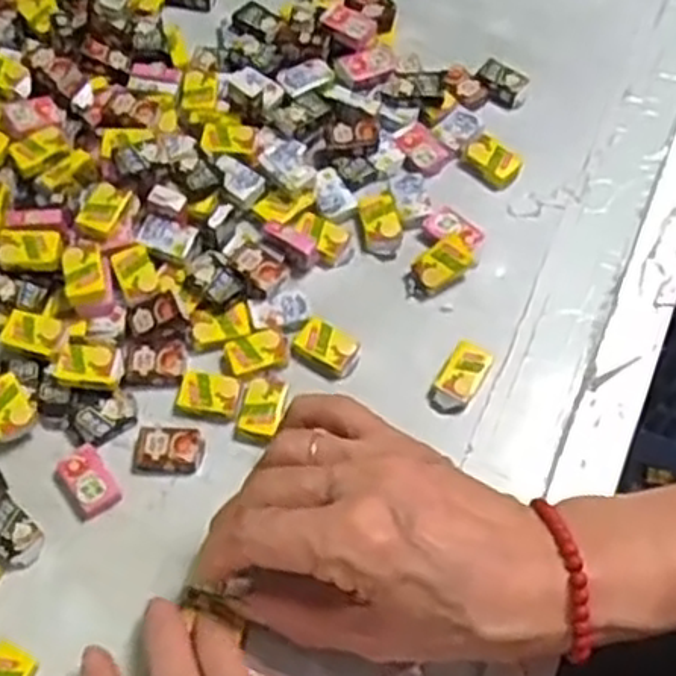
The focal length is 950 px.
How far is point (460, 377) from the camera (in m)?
0.399
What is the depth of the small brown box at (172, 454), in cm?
39.3
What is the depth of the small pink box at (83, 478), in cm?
38.6
